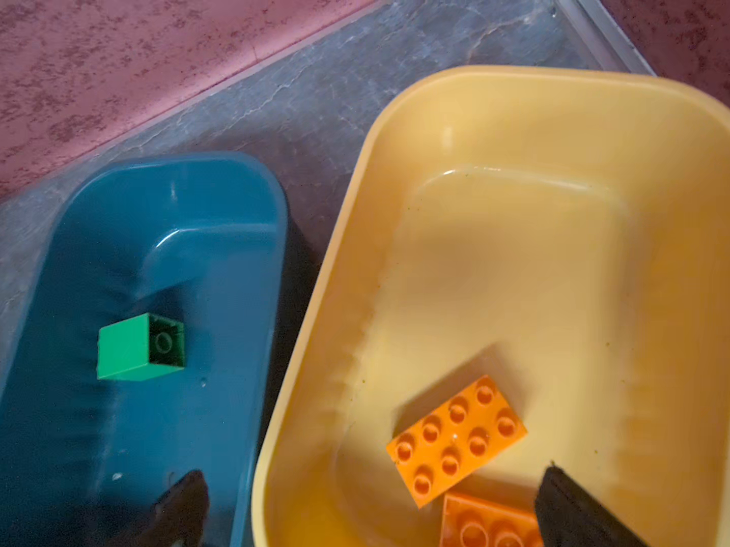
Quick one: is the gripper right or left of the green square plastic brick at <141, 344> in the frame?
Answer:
Right.
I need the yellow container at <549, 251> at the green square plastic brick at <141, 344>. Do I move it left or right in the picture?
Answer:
Left.
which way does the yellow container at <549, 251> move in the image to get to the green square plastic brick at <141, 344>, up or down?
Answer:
Down.
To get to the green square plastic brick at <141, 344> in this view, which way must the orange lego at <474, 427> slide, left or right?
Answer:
Left.
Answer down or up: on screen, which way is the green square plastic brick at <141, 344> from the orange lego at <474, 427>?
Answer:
Up.
